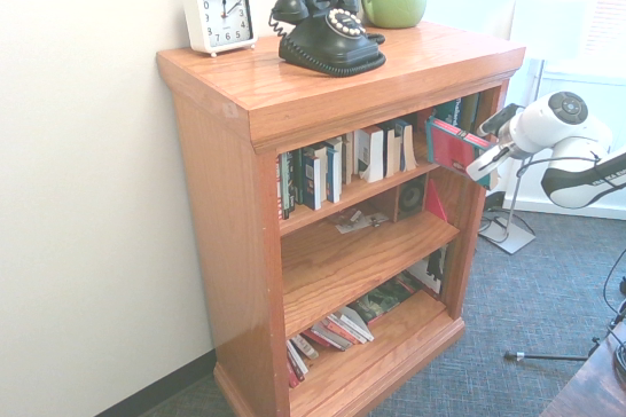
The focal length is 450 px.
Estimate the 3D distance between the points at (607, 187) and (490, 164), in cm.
22.1
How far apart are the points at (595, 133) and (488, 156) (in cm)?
20.0
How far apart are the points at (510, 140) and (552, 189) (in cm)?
12.5
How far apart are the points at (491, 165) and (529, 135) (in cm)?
10.8
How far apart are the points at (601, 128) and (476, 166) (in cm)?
24.2
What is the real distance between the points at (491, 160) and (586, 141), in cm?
17.5
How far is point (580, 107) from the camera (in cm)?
79.6
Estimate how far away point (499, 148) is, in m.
0.945
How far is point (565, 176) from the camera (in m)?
0.809
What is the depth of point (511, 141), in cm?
90.1
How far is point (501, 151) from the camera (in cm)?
92.3
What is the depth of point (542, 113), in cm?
80.6
